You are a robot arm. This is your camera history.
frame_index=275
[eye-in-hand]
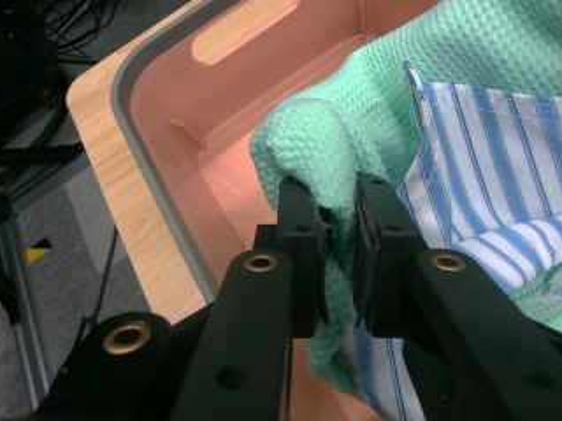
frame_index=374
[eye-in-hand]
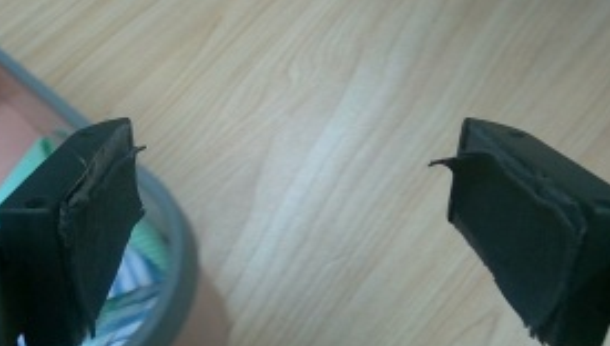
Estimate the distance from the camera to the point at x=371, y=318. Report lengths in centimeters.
21.1
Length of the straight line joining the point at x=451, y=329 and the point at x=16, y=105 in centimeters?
26.1
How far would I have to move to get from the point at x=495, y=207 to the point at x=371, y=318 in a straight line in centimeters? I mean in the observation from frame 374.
12.9
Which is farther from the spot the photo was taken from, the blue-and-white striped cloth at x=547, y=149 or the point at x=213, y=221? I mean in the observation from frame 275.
point at x=213, y=221
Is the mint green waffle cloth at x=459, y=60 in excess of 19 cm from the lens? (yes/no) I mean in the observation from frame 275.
no
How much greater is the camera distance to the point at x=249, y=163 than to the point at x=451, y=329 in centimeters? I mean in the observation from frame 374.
5.3
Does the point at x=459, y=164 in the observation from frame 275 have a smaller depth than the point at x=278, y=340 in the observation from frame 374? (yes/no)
yes
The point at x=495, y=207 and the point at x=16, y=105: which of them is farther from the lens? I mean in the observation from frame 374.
point at x=16, y=105
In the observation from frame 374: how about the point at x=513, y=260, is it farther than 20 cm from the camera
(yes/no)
no
